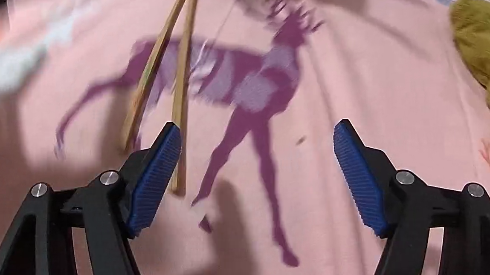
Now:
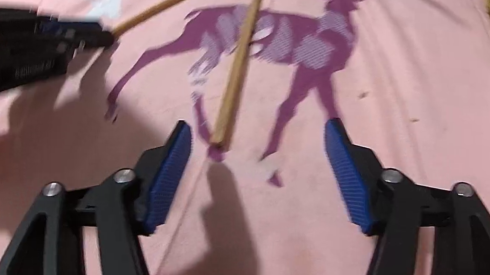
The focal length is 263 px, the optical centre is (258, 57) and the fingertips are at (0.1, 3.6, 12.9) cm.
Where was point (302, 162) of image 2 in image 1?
[232, 208]
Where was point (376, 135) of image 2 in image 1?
[310, 184]
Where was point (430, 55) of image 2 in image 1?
[381, 94]
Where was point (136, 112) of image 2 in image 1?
[80, 150]
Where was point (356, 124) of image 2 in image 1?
[289, 172]
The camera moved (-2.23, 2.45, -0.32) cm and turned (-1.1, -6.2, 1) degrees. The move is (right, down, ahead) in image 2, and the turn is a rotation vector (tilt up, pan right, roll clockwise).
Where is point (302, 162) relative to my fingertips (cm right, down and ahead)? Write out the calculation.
In image 1: (232, 208)
Lens distortion: too large to triangulate
Depth ≈ 13.1 cm
Right of the camera ≈ 2.3 cm
Down from the camera ≈ 5.6 cm
From the fingertips = (right, down, depth) - fingertips = (2.3, 5.6, 13.1) - (0.1, 3.6, 12.9) = (2.2, 2.0, 0.2) cm
Between the fingers? no
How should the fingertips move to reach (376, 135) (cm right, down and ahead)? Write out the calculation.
In image 1: (310, 184)
Lens distortion: too large to triangulate
Depth ≈ 13.7 cm
Right of the camera ≈ 6.8 cm
Down from the camera ≈ 4.5 cm
From the fingertips = (right, down, depth) - fingertips = (6.8, 4.5, 13.7) - (0.1, 3.6, 12.9) = (6.7, 0.9, 0.8) cm
Between the fingers? no
